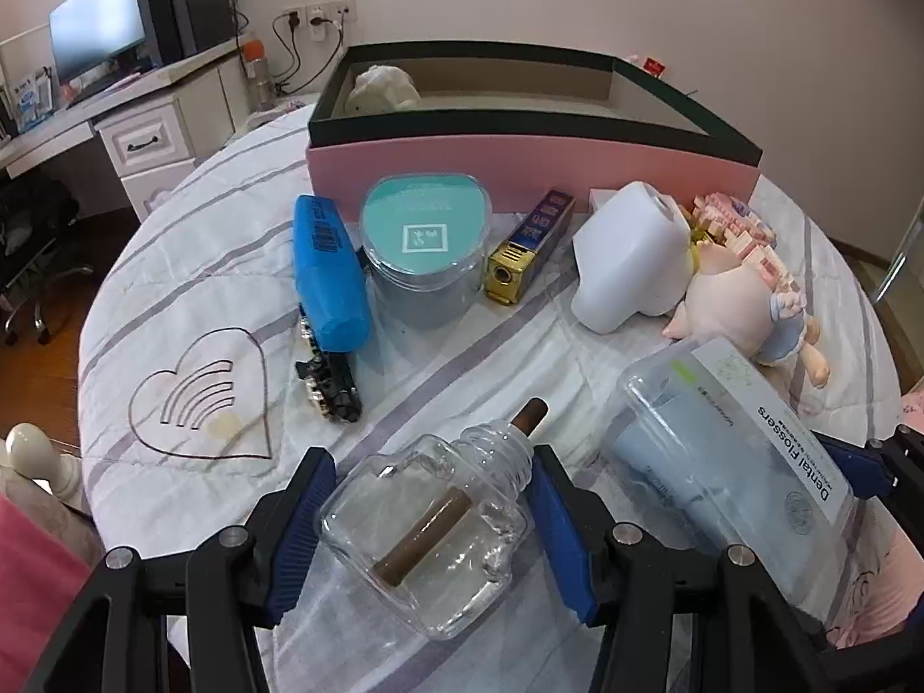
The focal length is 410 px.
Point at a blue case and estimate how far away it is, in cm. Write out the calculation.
Pixel: (329, 279)
Edges: (296, 278), (361, 268)
Size in the image = √((361 − 296)² + (278 − 268)²) = 66 px
Actual size ≈ 2.4 cm
Depth = focal length × actual size ÷ size in the image = 410 × 2.4 ÷ 66 = 14.9 cm
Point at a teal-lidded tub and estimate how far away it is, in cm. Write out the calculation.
Pixel: (425, 228)
Edges: (365, 250), (486, 250)
Size in the image = 486 − 365 = 121 px
Actual size ≈ 4.4 cm
Depth = focal length × actual size ÷ size in the image = 410 × 4.4 ÷ 121 = 14.9 cm
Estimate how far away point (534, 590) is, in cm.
9.6
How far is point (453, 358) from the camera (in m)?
0.15
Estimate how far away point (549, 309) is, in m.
0.17
